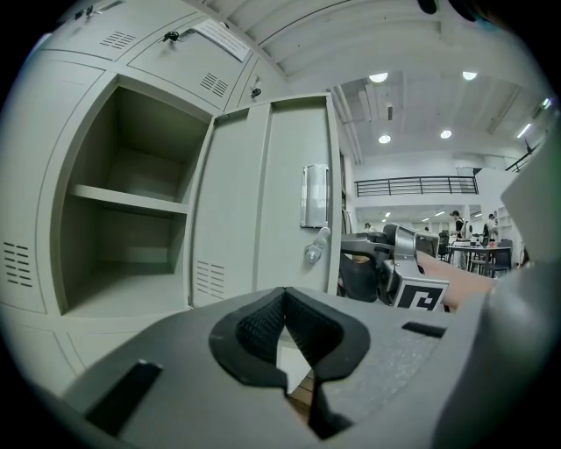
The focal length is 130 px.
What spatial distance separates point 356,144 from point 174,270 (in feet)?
21.070

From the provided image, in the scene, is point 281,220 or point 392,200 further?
point 392,200

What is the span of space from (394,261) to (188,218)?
1.056 ft

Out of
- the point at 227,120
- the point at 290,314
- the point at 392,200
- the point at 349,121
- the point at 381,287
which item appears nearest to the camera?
the point at 290,314

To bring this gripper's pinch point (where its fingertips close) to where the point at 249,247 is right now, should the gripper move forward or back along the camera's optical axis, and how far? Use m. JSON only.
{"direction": "forward", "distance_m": 0.074}

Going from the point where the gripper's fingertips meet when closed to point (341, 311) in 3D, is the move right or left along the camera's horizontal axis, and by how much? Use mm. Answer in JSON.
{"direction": "right", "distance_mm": 27}

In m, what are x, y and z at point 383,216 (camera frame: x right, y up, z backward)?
(4.536, 0.345, -5.046)

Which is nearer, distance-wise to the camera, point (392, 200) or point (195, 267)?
point (195, 267)

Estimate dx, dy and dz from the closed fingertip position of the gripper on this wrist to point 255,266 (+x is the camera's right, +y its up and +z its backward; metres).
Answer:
(-0.045, -0.007, -0.072)

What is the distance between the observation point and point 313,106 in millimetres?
191

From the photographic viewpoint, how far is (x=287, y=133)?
7.74 inches

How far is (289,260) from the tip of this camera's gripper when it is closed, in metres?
0.065

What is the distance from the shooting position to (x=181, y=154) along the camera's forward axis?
411 millimetres

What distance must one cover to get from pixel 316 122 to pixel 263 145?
97mm

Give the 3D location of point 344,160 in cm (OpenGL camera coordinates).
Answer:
(289.5, 288.8, -538.9)

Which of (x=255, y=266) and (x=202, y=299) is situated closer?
(x=255, y=266)

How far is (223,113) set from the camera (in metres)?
0.253

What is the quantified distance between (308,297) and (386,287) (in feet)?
0.381

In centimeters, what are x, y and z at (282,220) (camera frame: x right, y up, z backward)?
(0.1, 0.5, -18.3)

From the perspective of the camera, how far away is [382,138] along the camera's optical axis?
4034 millimetres

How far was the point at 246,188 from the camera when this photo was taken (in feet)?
0.644

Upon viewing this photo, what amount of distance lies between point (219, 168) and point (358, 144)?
6.213 metres

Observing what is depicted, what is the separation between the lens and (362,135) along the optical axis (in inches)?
167.48

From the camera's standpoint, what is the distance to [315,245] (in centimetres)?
16.5

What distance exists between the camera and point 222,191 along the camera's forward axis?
0.217 meters

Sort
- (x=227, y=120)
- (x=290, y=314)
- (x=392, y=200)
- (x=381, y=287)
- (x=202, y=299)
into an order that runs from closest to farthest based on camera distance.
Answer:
(x=290, y=314)
(x=381, y=287)
(x=202, y=299)
(x=227, y=120)
(x=392, y=200)

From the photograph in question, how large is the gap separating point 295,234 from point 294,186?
0.225 feet
